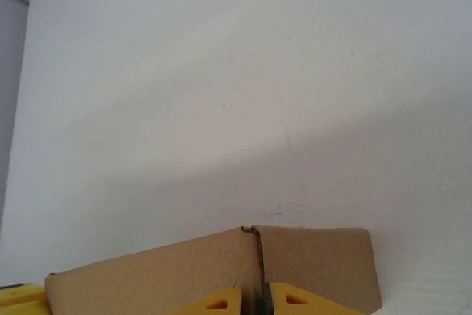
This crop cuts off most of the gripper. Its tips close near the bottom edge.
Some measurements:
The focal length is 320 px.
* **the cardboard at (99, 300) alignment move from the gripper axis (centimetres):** left by 7.0, down by 3.2
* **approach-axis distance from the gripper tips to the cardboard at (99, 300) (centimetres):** 3.0
